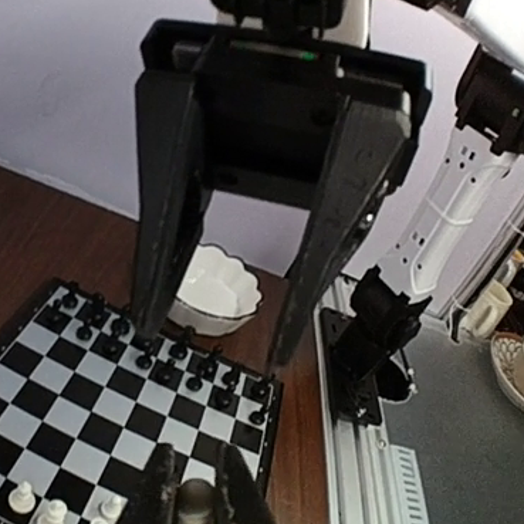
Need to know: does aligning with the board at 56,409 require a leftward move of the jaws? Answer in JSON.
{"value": true}

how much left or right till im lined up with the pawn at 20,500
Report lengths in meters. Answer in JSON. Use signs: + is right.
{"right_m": -0.127}

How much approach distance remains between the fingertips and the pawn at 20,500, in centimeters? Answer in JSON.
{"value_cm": 11.4}

